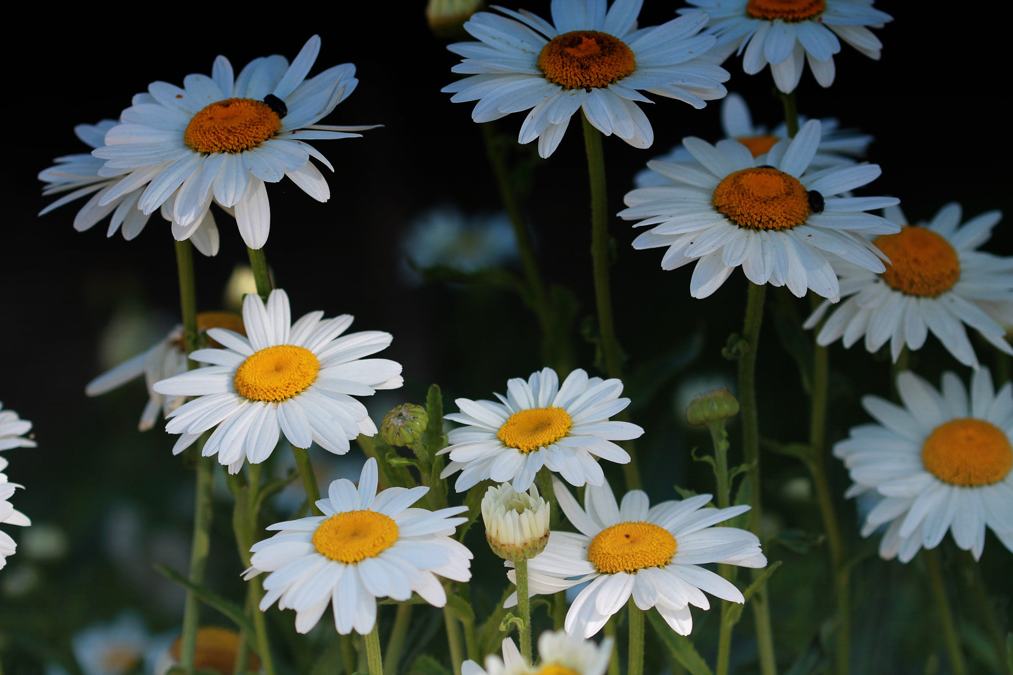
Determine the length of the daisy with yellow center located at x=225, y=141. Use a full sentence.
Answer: In the real world, the longest dimension of the daisy with yellow center located at x=225, y=141 is about 7 cm.
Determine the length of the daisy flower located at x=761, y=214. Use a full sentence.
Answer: In the real world, the longest dimension of the daisy flower located at x=761, y=214 is about 7 cm.
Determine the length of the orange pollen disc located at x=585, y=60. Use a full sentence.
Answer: In the real world, the longest dimension of the orange pollen disc located at x=585, y=60 is about 2 cm.
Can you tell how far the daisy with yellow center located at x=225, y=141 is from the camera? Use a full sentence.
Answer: Relative to the camera, the daisy with yellow center located at x=225, y=141 sits at a depth of 33 cm.
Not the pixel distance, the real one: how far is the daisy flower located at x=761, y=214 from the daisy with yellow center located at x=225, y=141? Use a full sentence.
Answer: The distance of the daisy flower located at x=761, y=214 from the daisy with yellow center located at x=225, y=141 is about 13 cm.
